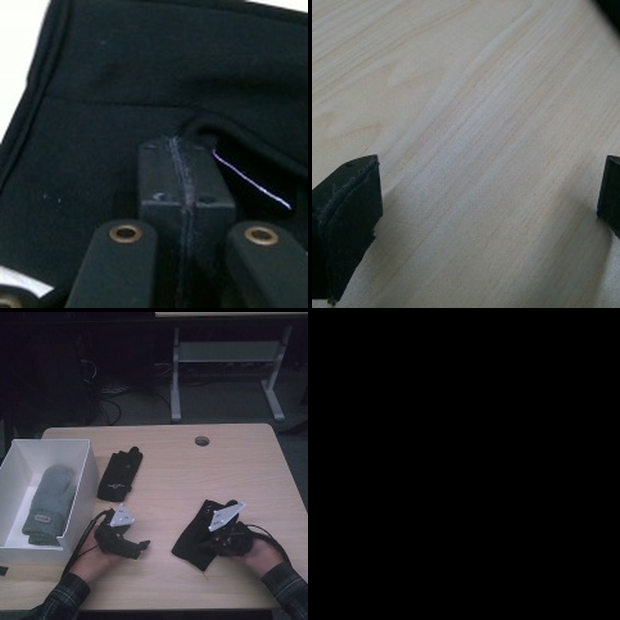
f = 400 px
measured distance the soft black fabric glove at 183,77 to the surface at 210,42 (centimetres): 1.8
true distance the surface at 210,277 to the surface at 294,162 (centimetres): 4.7
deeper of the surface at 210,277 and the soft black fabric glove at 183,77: soft black fabric glove at 183,77
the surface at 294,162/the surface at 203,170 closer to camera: surface at 203,170
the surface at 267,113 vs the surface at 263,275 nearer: surface at 263,275
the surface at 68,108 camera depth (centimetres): 14.0
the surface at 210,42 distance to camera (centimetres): 13.7
